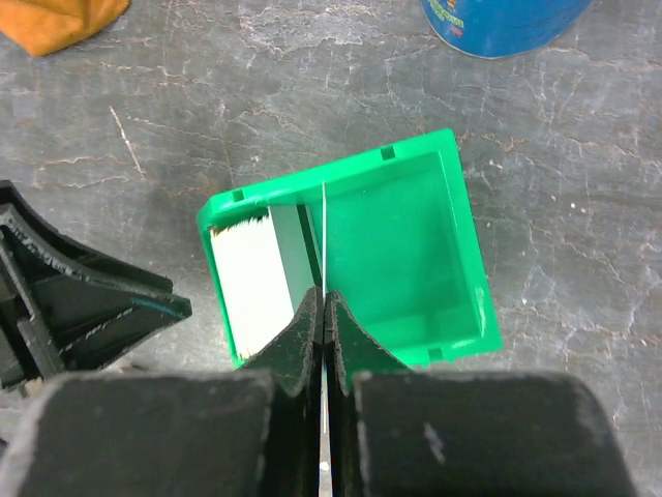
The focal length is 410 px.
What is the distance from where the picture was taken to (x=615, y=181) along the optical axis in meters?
0.27

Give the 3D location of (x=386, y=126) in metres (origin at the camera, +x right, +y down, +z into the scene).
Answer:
(0.041, -0.089, 0.293)

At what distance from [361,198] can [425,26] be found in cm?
12.8

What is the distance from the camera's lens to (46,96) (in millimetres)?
349

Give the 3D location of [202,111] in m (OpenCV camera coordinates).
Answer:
(-0.101, -0.110, 0.320)

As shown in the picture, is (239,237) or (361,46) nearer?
(239,237)

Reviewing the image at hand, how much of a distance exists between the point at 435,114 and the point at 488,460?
0.29 metres

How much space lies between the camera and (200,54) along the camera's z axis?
12.49 inches

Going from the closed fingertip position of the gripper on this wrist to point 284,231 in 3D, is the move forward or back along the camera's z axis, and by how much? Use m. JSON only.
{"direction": "forward", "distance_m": 0.117}

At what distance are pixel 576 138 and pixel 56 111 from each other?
0.41 meters

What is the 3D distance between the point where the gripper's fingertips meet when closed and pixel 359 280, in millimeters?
153

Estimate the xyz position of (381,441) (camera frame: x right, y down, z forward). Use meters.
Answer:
(0.004, 0.015, 0.031)

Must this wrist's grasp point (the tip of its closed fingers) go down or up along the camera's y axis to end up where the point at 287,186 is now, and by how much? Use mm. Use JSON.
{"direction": "up", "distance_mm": 53}

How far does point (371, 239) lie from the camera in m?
0.30

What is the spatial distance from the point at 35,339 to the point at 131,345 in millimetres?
55

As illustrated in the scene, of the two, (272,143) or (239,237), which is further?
(272,143)

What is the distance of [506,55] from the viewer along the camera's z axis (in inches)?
10.63

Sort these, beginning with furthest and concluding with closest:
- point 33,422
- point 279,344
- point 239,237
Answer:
point 239,237 → point 279,344 → point 33,422

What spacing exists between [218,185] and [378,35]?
16.4cm

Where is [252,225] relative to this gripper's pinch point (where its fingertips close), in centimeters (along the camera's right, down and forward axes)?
(-4.7, -3.3, 11.0)

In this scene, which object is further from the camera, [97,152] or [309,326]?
[97,152]

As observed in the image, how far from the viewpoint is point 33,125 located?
35.4 cm

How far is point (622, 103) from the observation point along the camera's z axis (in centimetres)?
26.2

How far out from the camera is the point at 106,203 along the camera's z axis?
0.34 meters

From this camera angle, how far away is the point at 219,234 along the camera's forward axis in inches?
10.43

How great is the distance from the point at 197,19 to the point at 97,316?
237mm

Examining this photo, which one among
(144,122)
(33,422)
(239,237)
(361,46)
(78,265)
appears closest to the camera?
(33,422)
